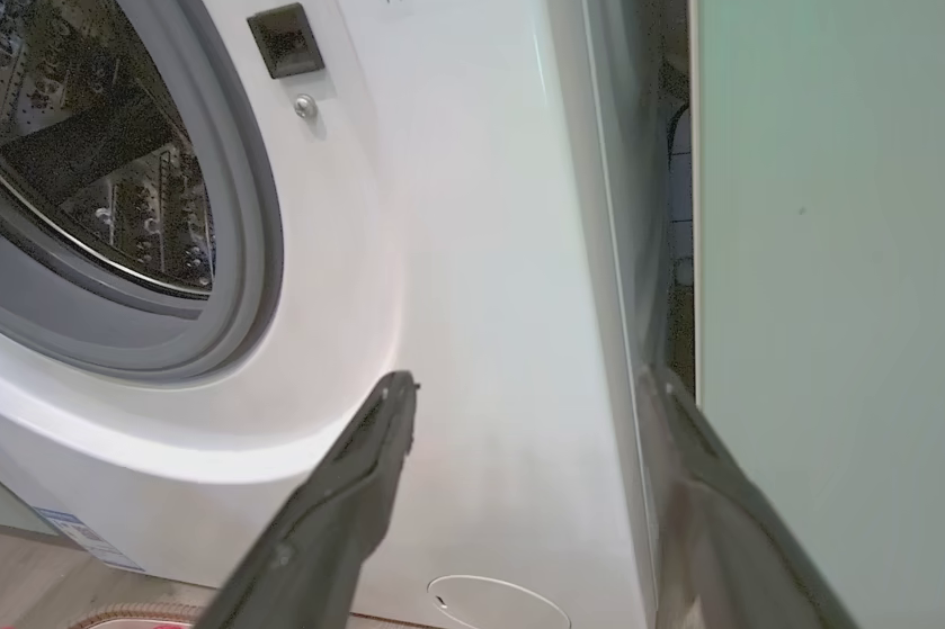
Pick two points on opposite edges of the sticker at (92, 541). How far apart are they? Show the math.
Actual span: about 11.0 cm
Opposite edges: (47, 508), (130, 569)
Apparent span = sqrt((130 - 47)^2 + (569 - 508)^2) = 103 px
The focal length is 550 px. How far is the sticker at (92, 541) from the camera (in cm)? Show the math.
Distance from the camera = focal length * actual span / apparent span = 550 * 11.0 / 103 = 58.7 cm
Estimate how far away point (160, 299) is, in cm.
40.5
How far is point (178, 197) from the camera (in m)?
0.59
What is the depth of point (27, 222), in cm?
39.9
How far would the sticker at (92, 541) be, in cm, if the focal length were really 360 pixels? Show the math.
Distance from the camera = focal length * actual span / apparent span = 360 * 11.0 / 103 = 38.4 cm
